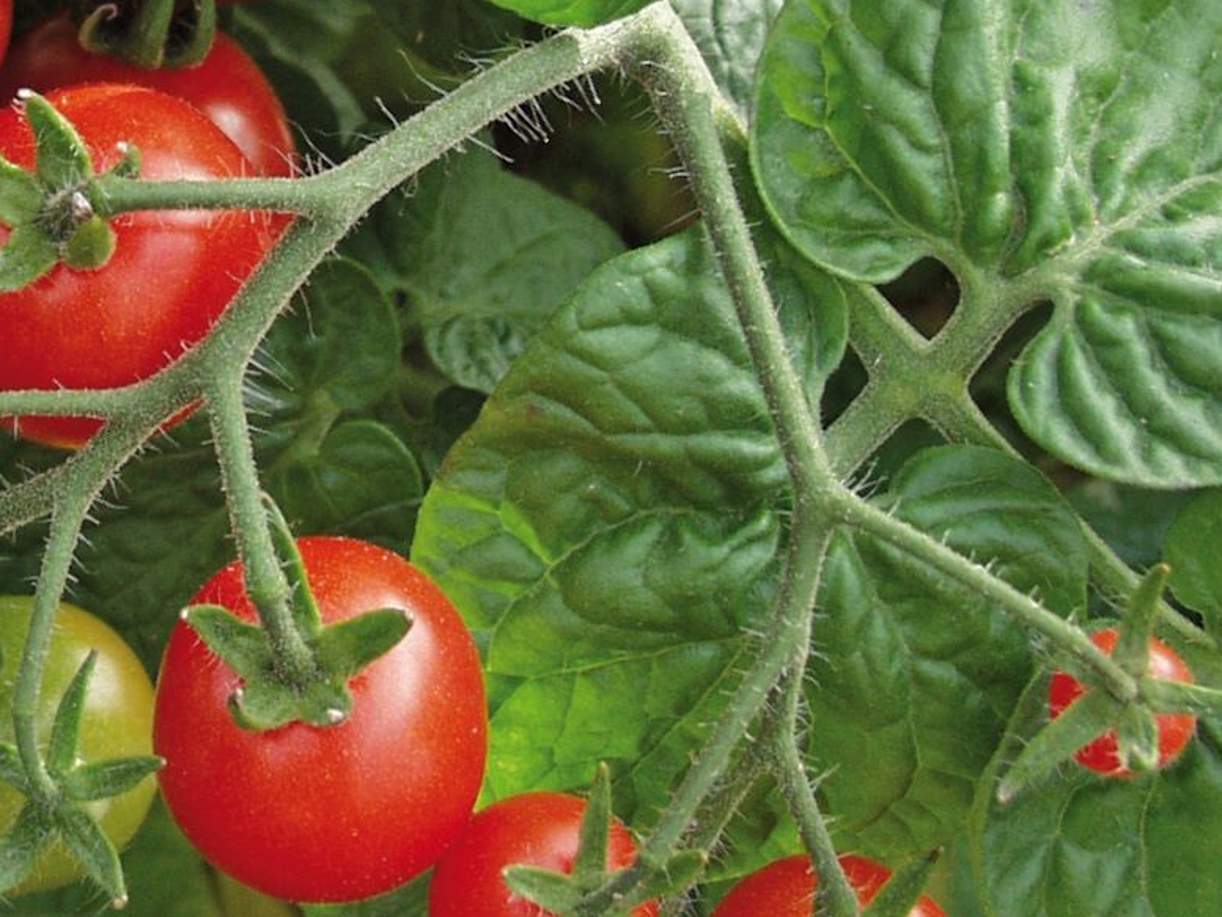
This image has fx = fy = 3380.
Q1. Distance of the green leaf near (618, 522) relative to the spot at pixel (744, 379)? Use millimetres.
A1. 15

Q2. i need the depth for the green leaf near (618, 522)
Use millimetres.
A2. 271

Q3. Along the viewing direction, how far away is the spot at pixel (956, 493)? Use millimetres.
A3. 271

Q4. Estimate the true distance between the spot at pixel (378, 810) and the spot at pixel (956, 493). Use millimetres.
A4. 58

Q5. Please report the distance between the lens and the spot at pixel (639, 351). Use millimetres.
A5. 267

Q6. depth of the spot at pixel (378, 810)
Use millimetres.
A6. 244

